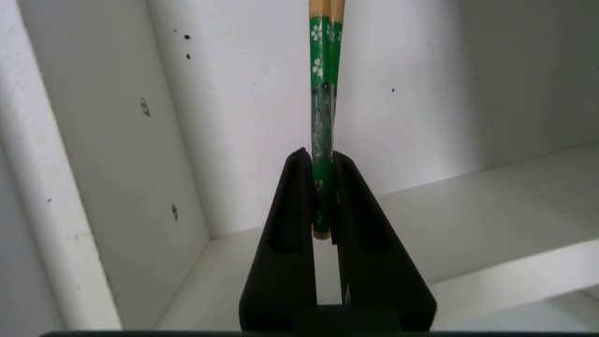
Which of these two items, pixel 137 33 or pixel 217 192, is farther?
pixel 217 192

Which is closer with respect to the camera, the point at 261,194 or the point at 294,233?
the point at 294,233

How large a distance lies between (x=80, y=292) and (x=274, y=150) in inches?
5.72

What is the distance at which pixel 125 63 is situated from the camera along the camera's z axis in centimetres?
16.4

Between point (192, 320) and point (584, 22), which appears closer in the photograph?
point (192, 320)

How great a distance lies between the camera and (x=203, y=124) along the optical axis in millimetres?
230

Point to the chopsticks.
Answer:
(323, 112)

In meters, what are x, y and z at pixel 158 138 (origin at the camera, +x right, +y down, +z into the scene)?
(-0.083, -0.018, 0.183)

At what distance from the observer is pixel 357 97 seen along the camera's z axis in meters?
0.225

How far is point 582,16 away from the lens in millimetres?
221

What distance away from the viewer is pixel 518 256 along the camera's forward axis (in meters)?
0.125

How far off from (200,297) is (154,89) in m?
0.129

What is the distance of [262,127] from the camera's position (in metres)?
0.227

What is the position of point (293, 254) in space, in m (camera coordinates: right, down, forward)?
(-0.001, 0.023, 0.081)

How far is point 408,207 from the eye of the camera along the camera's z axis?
204mm

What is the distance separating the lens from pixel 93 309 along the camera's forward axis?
0.363 feet

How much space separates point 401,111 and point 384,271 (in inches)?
6.87

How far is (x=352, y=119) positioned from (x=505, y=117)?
0.117 m
